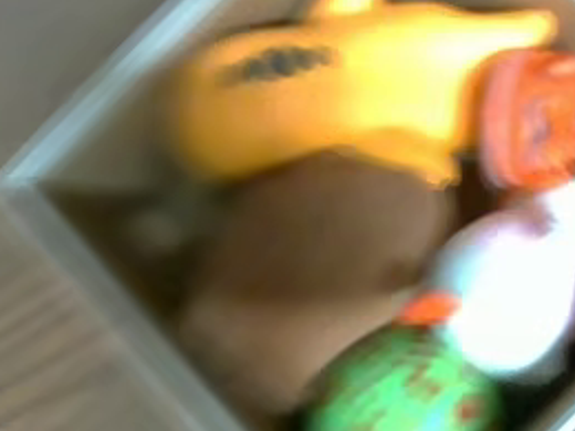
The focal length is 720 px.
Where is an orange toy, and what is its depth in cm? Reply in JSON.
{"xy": [531, 120], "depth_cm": 26.0}
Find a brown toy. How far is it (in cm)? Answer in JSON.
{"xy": [310, 264], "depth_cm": 24.8}
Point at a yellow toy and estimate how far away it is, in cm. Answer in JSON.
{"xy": [321, 85], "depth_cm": 26.3}
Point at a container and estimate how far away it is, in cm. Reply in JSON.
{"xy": [63, 242], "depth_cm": 24.2}
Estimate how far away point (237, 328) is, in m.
0.248
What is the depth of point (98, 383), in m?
0.333
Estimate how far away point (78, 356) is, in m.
0.337
